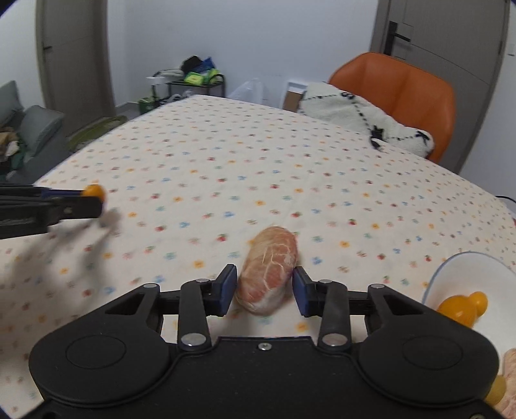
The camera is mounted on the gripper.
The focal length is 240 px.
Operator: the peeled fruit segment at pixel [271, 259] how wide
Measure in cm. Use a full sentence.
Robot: To fit around the peeled fruit segment at pixel [271, 259], the fingers should spread 2.8 cm.
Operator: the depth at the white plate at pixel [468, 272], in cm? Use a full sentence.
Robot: Seen from the camera, the white plate at pixel [468, 272] lies at a depth of 15.2 cm.
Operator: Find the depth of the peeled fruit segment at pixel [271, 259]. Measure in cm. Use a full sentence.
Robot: In camera coordinates, the peeled fruit segment at pixel [271, 259] has a depth of 13.5 cm.
